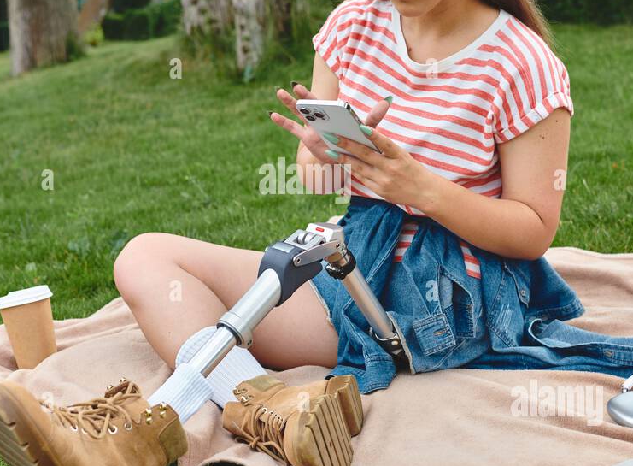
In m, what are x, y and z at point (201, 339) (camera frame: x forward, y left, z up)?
(2.46, 0.30, -0.27)

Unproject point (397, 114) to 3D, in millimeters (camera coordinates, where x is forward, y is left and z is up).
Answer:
(2610, -221, 324)

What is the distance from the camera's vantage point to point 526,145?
2485 millimetres

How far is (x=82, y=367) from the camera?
293 centimetres

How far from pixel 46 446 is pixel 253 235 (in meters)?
2.64

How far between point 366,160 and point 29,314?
139 cm

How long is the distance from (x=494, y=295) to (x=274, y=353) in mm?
669

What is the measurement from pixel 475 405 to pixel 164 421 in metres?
0.81

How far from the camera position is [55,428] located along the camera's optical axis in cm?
198

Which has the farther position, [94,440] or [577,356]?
[577,356]

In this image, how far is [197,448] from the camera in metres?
2.44

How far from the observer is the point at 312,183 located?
273cm

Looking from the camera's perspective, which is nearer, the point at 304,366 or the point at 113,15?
the point at 304,366

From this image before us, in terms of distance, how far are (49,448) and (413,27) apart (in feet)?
4.93

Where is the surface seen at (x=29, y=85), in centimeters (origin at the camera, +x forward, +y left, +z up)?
(1138, 343, 176)

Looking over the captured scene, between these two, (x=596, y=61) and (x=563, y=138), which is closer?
(x=563, y=138)

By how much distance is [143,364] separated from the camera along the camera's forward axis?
9.69 feet

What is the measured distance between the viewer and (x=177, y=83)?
919 cm

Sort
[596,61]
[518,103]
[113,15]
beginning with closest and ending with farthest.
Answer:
[518,103] < [596,61] < [113,15]

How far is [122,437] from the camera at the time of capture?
2147 mm

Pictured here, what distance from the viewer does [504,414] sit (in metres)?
2.44

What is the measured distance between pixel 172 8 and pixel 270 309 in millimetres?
19697

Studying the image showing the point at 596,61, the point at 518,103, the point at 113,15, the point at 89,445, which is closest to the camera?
the point at 89,445
